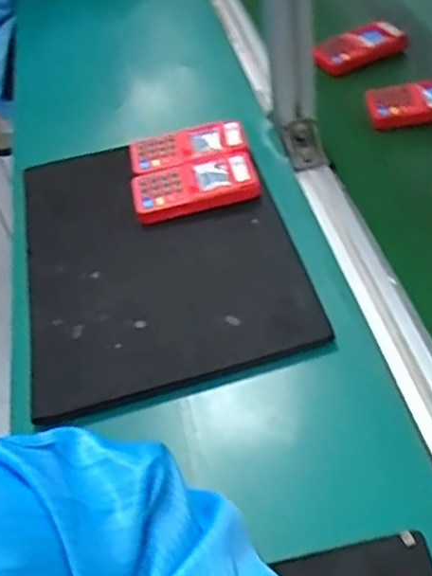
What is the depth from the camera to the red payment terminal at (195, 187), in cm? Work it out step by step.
Edge pixels: (132, 201), (256, 171)
True span across the view ≈ 13.0 cm
Span in the image = √((256 - 132)² + (201 - 171)²) = 128 px
Focal length ≈ 670 px
Distance = focal length × true span / span in the image = 670 × 13.0 / 128 = 68.0 cm
